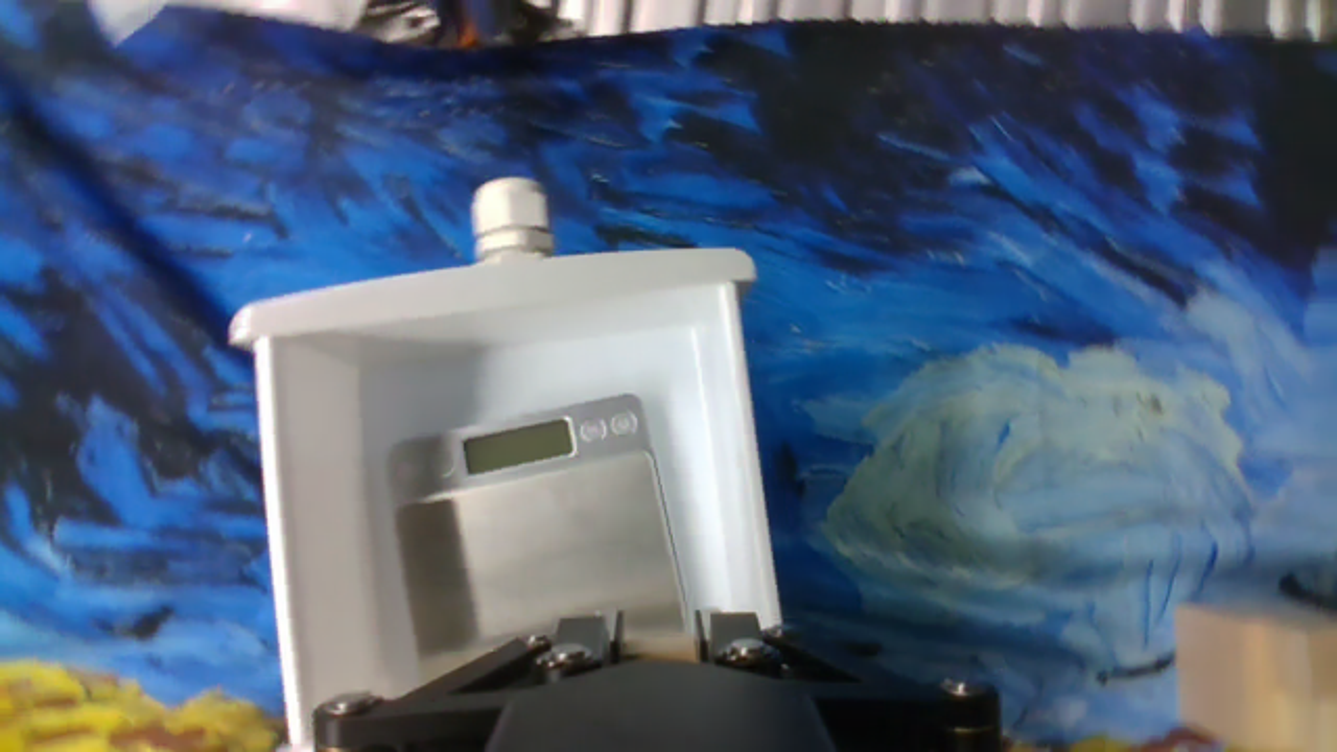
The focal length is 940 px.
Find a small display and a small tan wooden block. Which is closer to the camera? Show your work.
Small display: at (527, 445), depth ≈ 37.0 cm
Small tan wooden block: at (1256, 654), depth ≈ 42.5 cm
Comparison: 37.0 < 42.5
Answer: small display
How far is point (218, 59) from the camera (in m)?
0.497
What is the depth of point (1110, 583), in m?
0.486
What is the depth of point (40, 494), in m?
0.472
